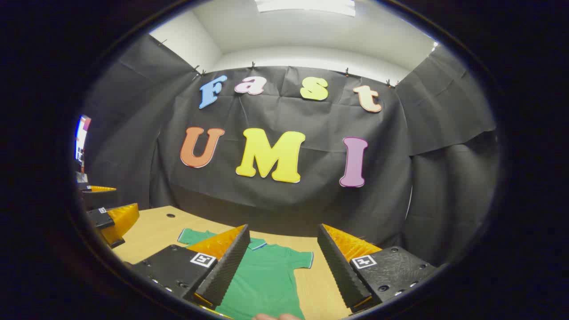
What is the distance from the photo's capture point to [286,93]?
87.0 cm

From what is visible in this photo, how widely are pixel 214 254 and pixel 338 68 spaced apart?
146.2 cm

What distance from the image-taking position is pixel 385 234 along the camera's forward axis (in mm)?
629

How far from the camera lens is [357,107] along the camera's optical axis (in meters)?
0.82

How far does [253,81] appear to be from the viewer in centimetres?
89.4

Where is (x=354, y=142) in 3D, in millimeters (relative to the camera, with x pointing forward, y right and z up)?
(745, 401, 141)

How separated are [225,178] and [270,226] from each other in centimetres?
38.4

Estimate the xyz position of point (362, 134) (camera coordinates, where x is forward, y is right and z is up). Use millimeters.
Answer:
(760, 466, 207)

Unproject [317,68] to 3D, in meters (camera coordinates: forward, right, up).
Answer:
(0.924, 0.273, 0.914)

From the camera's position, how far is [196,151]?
762 millimetres

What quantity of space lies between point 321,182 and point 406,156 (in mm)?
655

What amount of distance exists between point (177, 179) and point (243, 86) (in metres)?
0.86

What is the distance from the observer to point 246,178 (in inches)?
28.70

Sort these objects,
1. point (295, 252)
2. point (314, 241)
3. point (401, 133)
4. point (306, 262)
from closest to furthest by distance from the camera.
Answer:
point (306, 262), point (295, 252), point (314, 241), point (401, 133)

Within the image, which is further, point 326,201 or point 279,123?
point 279,123

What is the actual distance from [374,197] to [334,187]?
0.27 metres

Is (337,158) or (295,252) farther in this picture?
(337,158)

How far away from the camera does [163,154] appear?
732 mm

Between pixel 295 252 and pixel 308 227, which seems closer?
pixel 295 252

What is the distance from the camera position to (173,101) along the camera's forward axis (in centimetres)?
77.2

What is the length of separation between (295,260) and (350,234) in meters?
0.41

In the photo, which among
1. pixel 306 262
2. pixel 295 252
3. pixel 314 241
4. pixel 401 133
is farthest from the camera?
pixel 401 133

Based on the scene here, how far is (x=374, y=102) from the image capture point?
813 millimetres
